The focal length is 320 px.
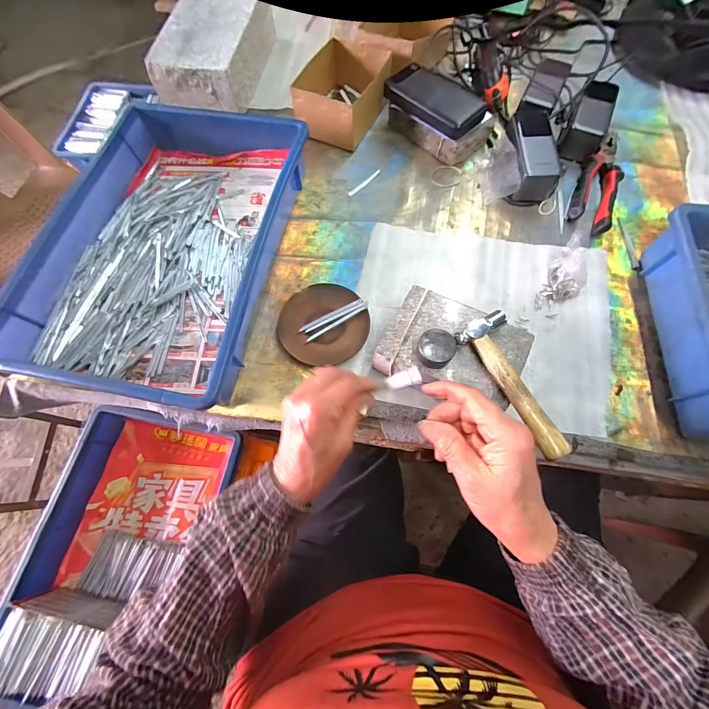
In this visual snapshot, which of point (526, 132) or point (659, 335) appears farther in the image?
point (526, 132)

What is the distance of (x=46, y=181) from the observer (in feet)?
2.214

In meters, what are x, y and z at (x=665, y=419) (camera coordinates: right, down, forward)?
(0.371, 0.077, 0.383)

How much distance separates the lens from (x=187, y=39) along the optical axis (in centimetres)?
52.1

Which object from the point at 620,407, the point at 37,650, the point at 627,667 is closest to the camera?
the point at 627,667

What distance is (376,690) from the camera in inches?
8.28

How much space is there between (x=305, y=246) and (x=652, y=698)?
21.11 inches

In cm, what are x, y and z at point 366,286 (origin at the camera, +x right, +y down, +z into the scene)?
(1.7, -9.5, 45.0)

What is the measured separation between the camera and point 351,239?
0.482 meters

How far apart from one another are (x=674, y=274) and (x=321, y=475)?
1.580 ft

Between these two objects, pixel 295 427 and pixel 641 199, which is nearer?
pixel 295 427

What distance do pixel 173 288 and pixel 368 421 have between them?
0.322 metres

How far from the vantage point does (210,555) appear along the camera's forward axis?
25.4 centimetres

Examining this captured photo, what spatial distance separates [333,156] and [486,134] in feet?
0.832

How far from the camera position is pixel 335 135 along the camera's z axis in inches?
20.48

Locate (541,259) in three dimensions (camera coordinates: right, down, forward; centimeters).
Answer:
(26.8, -13.6, 46.1)

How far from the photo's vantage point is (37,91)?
4.630 feet

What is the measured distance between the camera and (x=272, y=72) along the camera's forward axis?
614 millimetres

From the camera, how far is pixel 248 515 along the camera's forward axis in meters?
0.259

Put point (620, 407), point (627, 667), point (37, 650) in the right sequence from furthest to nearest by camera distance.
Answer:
point (37, 650)
point (620, 407)
point (627, 667)

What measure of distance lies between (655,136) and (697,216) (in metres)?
0.294

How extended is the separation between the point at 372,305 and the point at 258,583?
324 millimetres

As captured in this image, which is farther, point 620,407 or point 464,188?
point 464,188
